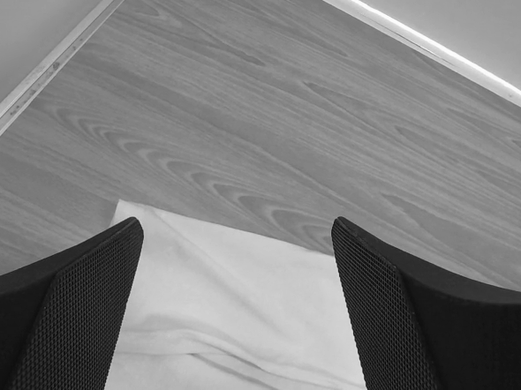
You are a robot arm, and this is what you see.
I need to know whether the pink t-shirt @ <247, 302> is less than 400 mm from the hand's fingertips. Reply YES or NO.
YES
